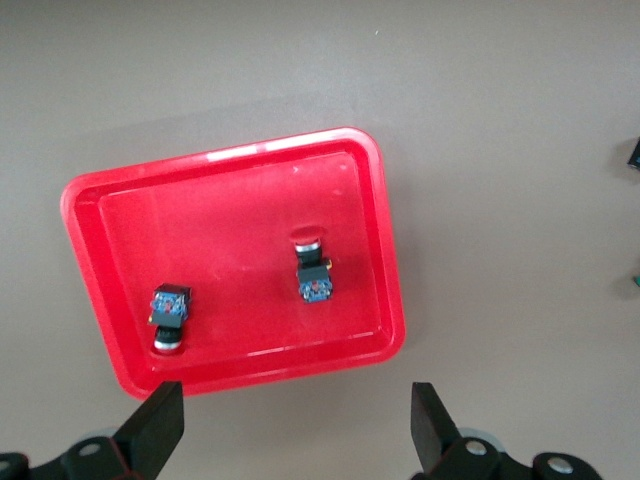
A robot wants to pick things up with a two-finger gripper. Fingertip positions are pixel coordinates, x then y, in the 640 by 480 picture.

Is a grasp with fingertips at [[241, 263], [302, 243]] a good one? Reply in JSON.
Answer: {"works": false, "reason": "finger_hits_object"}

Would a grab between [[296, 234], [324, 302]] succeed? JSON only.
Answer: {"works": true}

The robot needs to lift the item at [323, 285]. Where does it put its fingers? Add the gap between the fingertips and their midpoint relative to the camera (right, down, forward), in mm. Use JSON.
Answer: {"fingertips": [[289, 270], [340, 265]], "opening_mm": 58, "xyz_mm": [-9, 27, 436]}

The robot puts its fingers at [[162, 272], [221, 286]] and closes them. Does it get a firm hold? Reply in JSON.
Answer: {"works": false, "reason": "misses"}

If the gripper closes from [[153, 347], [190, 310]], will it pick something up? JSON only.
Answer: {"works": false, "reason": "finger_hits_object"}

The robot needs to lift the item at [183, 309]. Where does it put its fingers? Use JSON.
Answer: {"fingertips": [[145, 314], [196, 325]]}

